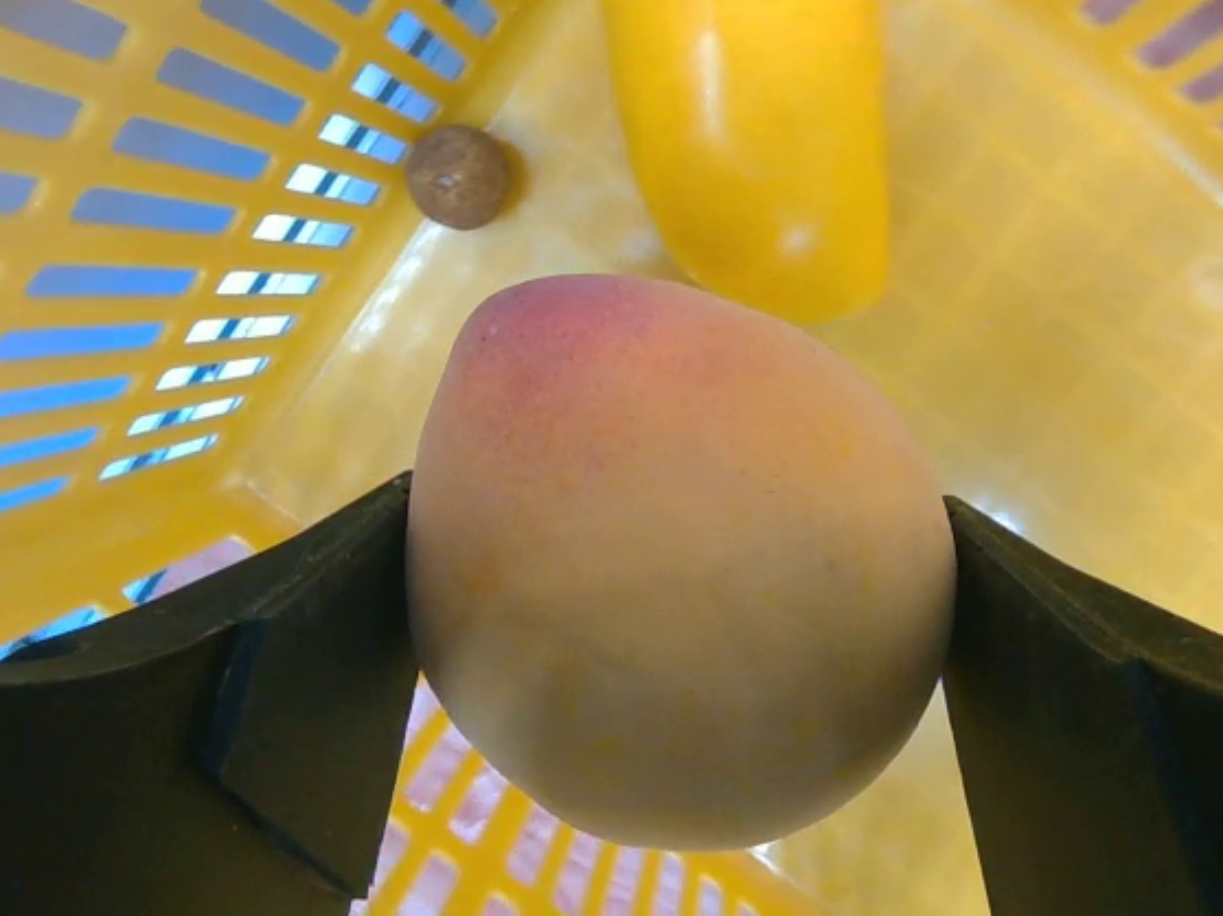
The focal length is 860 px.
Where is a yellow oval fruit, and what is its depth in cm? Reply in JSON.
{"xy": [746, 49], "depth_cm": 18.0}
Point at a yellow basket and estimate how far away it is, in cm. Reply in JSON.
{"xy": [220, 49], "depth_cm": 15.0}
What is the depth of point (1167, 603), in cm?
25.3
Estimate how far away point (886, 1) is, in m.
0.23
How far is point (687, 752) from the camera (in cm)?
9.8
